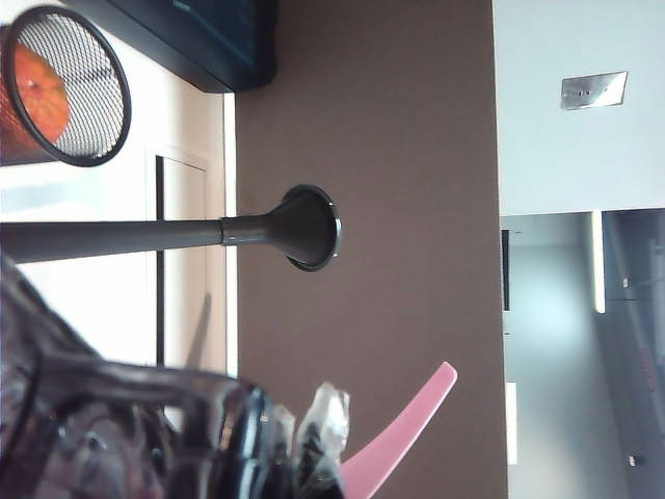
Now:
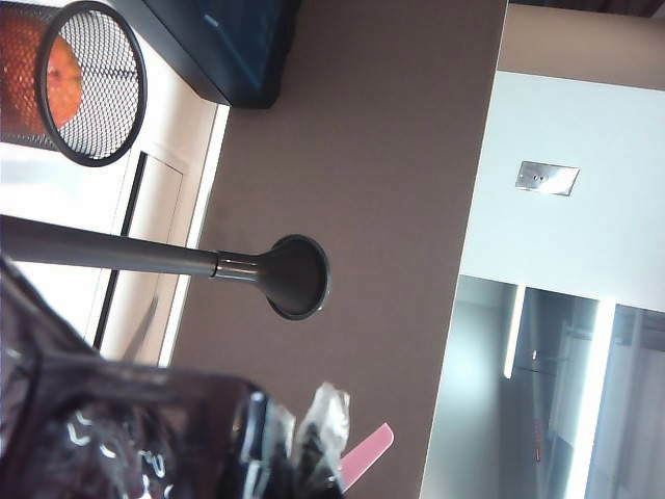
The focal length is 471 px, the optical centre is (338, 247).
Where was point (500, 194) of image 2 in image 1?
[547, 122]
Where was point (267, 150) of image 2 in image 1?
[279, 127]
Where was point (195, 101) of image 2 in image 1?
[200, 97]
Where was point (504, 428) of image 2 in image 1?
[608, 364]
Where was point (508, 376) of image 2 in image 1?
[602, 311]
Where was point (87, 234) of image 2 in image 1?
[88, 224]
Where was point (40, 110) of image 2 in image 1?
[22, 121]
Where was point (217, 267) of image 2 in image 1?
[223, 233]
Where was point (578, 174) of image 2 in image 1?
[627, 77]
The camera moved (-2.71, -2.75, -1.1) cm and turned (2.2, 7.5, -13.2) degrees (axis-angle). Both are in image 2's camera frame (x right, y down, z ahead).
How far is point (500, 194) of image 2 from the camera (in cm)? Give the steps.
Same point in image 1: (547, 122)
Lens distortion: small
With the camera's turn undone = (547, 122) rotated by (-2.2, -7.5, 13.2) degrees = (495, 188)
Parallax in y = 188 - 194 = -6 px, too small to triangulate
Depth ≈ 205.3 cm
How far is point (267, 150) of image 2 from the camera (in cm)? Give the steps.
Same point in image 1: (279, 127)
Lens distortion: small
With the camera's turn undone = (279, 127) rotated by (-2.2, -7.5, 13.2) degrees = (244, 126)
Parallax in y = 126 - 150 = -24 px
Pixels from centre = 126 - 247 = -121 px
Depth = (focal length * move down - pixels from centre * move ahead) / parallax = (471 * (-2.75) - (-121) * (-1.1)) / (-24) = (-1295.25 - 133.1) / (-24) = -1428.35 / (-24) = 59.5 cm
